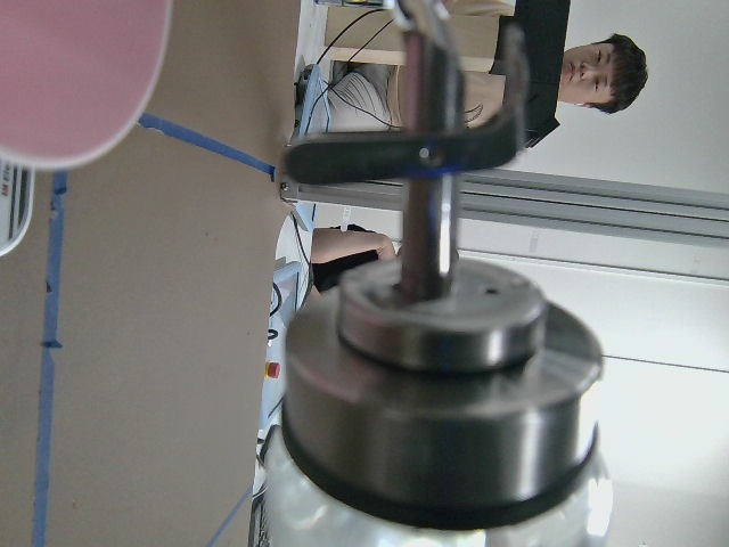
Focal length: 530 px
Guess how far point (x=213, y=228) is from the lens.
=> About 45.9 cm from the camera.
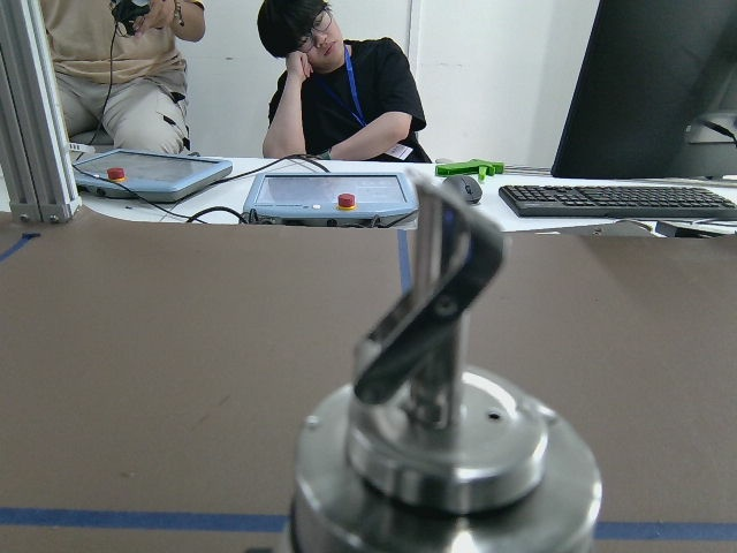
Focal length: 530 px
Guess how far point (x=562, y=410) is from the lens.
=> About 35.1 cm from the camera.
